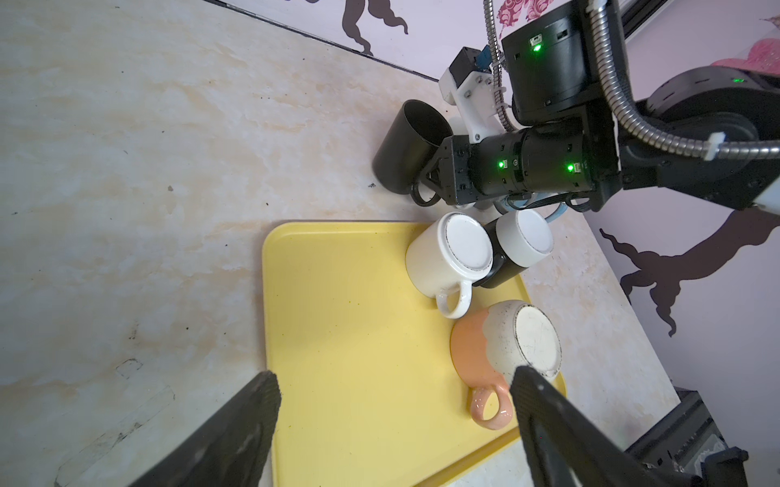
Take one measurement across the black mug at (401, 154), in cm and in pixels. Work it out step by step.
True span ≈ 12.4 cm
Opposite edges: (381, 183), (434, 109)
Span in pixels = √((434 - 381)² + (183 - 109)²) = 91 px
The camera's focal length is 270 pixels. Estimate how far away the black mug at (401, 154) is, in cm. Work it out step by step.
Depth = focal length · true span / span in pixels = 270 · 12.4 / 91 = 36.8 cm
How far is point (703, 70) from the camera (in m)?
0.179
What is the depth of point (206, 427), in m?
0.066
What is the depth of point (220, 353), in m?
0.240
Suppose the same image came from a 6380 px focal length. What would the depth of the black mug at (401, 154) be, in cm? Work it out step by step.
Depth = focal length · true span / span in pixels = 6380 · 12.4 / 91 = 869.4 cm
